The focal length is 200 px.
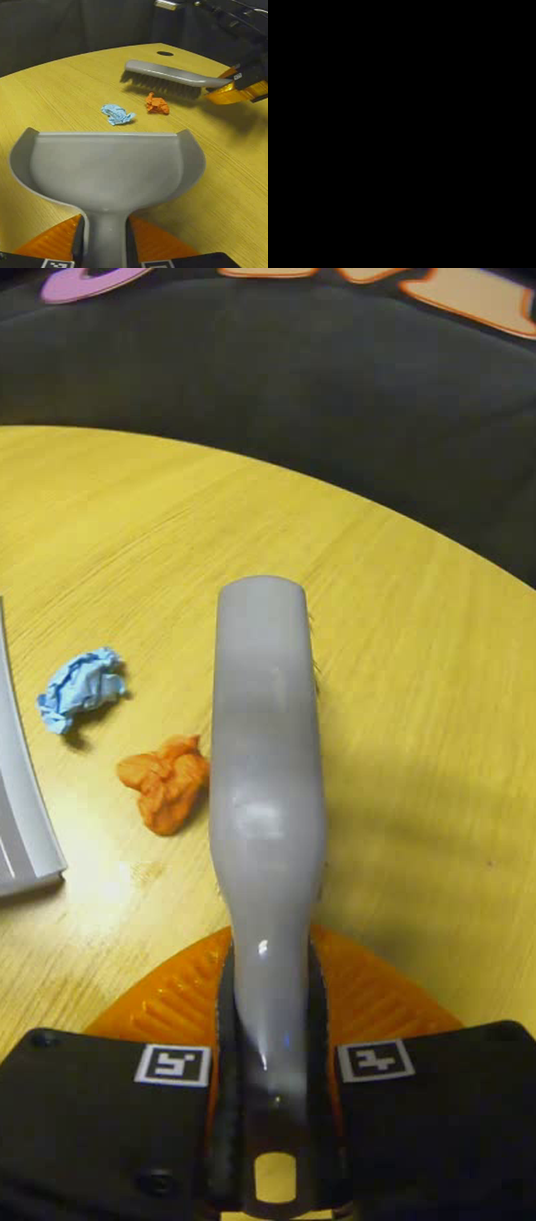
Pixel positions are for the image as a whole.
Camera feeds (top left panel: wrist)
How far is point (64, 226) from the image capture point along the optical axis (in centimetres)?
10.4

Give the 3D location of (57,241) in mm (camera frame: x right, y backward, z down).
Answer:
(-41, -85, 67)

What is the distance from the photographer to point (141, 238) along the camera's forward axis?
99 millimetres

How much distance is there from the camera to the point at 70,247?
0.080 meters

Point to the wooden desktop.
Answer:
(256, 174)

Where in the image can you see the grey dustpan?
(106, 169)

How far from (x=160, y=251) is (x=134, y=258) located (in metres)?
0.018

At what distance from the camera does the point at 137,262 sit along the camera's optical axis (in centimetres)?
6.8

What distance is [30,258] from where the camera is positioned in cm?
5.9

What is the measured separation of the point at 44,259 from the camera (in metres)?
0.061

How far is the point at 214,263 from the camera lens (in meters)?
0.063

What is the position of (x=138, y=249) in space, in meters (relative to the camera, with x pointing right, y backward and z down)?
(0.004, -0.085, 0.069)

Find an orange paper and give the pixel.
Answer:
[156, 103]

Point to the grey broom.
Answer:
(173, 78)

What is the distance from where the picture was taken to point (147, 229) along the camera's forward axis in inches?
4.41

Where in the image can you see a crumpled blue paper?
(117, 112)
